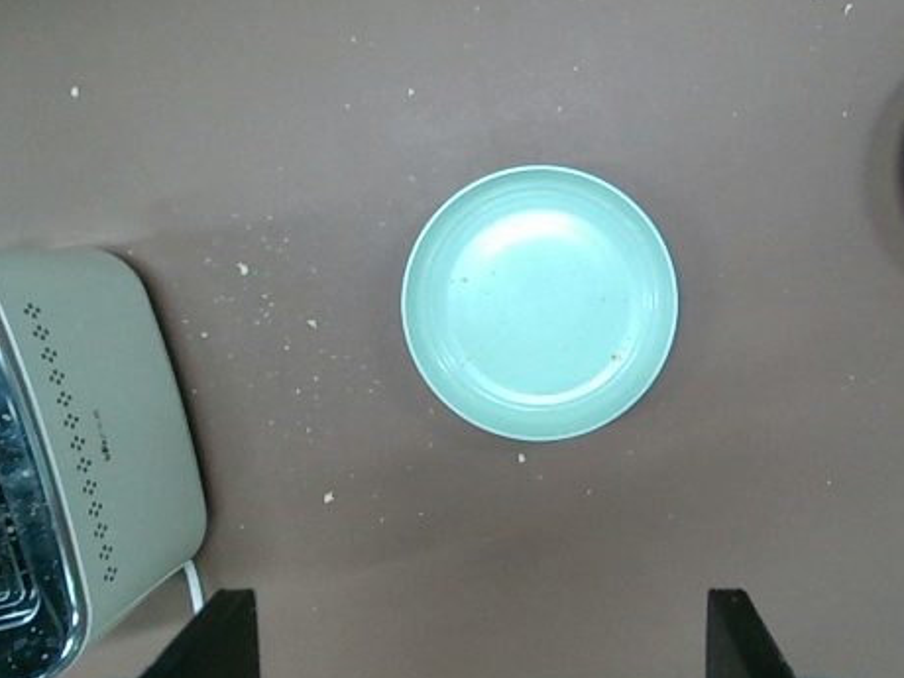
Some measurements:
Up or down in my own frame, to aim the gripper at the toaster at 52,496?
You'd move down.
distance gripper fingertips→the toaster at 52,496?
34.2 cm away.
